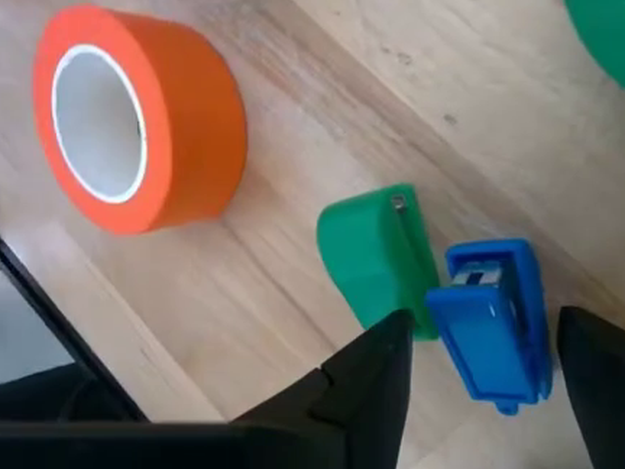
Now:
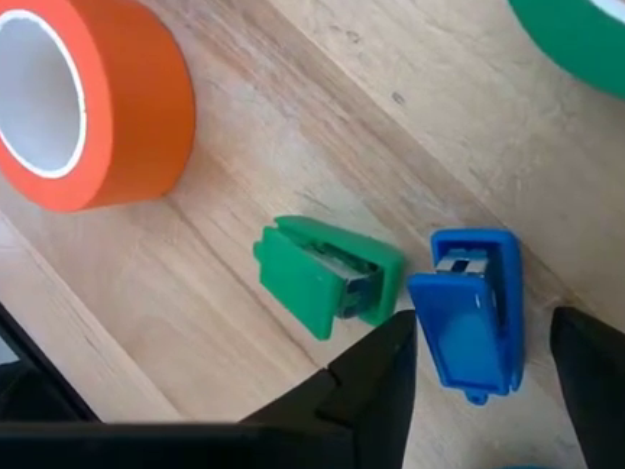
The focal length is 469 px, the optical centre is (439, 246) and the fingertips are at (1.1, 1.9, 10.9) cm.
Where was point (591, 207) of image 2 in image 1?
out of view
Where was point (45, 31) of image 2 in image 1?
[108, 63]
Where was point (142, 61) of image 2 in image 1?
[198, 88]
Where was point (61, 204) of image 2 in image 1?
[123, 228]
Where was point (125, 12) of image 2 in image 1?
[181, 41]
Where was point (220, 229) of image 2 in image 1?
[271, 248]
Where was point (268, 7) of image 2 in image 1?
[319, 32]
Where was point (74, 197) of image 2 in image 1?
[135, 221]
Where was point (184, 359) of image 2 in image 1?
[234, 371]
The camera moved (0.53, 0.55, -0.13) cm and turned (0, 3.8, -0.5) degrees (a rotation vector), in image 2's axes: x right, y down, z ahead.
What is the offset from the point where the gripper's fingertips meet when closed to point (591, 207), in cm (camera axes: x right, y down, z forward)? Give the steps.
In image 1: out of view, so can't triangulate
Estimated depth ≈ 10.2 cm
Right of the camera = (x − centre x) × depth ÷ focal length = (591 − 439) × 10.2 ÷ 469 = 3.3 cm
Down from the camera = (y − centre y) × depth ÷ focal length = (207 − 246) × 10.2 ÷ 469 = -0.8 cm
Offset = (right, down, depth) − fingertips = (3.3, -0.8, 10.2) − (1.1, 1.9, 10.9) = (2.2, -2.7, -0.7) cm
Between the fingers? no
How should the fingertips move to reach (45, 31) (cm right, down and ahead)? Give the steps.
In image 1: (108, 63)
Lens distortion: small
Without the rotation = (108, 63) rotated by (0, -3.8, 0.5) degrees = (61, 50)
Shift in y = 50 − 31 = 19 px
Pixels from centre = 50 − 246 = -196 px
Depth = (focal length × move down − pixels from centre × move ahead) ÷ shift = (469 × 0.55 − (-196) × (-0.13)) ÷ 19 = (257.95 − 25.48) ÷ 19 = 232.47 ÷ 19 = 12.2 cm
Right of the camera ≈ -10.4 cm
Down from the camera ≈ -5.7 cm
Offset = (right, down, depth) − fingertips = (-10.4, -5.7, 12.2) − (1.1, 1.9, 10.9) = (-11.5, -7.6, 1.3) cm
Between the fingers? no
